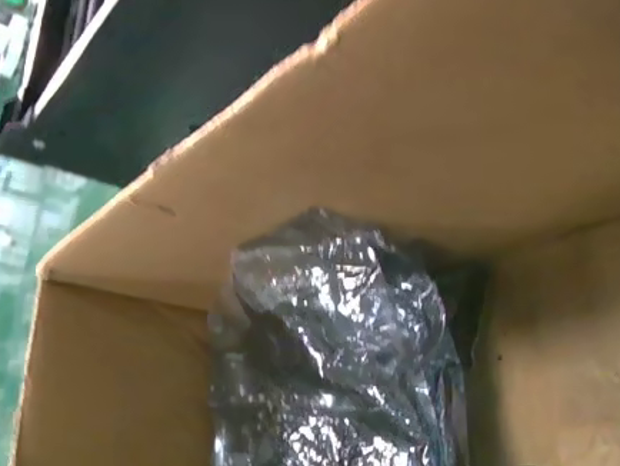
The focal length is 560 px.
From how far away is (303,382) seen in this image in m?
0.262

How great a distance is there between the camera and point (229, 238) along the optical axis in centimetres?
24.5

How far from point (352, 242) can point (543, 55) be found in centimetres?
11.2

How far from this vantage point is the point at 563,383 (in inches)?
9.43

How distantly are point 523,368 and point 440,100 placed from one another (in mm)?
152

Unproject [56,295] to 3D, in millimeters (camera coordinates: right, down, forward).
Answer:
(-133, 33, 290)

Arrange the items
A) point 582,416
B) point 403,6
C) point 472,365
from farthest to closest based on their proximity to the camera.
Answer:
1. point 472,365
2. point 582,416
3. point 403,6

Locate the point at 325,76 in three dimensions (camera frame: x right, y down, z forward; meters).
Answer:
(0.004, -0.040, 0.145)

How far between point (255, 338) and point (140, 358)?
7.0cm

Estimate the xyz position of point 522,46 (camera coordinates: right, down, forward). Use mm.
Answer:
(50, -44, 135)

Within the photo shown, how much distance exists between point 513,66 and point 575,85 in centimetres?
2.1

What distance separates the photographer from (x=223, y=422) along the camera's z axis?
30.4cm

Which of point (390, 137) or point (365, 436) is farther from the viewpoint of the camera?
point (365, 436)

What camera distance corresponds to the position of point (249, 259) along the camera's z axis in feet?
0.820

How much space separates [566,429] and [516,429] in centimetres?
2.3

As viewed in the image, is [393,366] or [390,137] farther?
[393,366]

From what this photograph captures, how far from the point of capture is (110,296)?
1.014ft

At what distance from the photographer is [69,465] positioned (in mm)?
264

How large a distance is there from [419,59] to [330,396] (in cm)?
16.3

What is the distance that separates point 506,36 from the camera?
0.131m

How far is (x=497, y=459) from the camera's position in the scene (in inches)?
9.95

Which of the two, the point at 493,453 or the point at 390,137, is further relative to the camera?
the point at 493,453

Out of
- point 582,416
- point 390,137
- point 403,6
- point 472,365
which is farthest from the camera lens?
point 472,365
